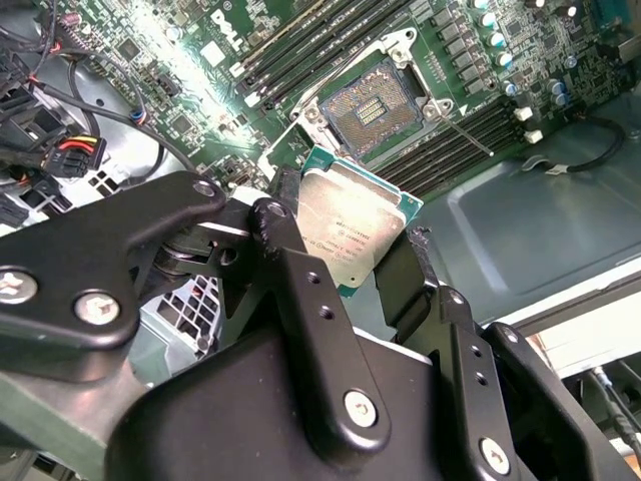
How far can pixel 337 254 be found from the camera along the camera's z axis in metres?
0.151

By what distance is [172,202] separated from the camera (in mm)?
94

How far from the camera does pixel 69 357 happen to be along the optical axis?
0.058 metres

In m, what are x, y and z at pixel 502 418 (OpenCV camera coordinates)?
(0.036, 0.036, 0.078)

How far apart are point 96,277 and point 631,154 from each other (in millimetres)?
287

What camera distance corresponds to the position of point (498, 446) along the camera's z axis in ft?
0.230

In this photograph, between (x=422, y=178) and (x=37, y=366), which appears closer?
(x=37, y=366)

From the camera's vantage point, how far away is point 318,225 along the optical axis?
0.482 feet

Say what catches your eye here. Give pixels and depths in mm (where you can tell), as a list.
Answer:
- thin locking lever (467, 134)
- cpu (350, 226): 147 mm

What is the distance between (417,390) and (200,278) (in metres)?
0.309

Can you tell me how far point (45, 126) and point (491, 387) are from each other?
0.899ft

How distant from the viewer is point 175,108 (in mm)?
291

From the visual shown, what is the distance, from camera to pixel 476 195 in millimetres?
304

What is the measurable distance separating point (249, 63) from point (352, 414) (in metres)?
0.260

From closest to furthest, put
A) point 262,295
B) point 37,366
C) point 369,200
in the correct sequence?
point 37,366 → point 262,295 → point 369,200

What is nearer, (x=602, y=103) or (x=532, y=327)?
(x=532, y=327)

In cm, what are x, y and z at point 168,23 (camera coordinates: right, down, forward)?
(-10.0, -14.3, 26.1)

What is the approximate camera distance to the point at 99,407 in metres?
0.060
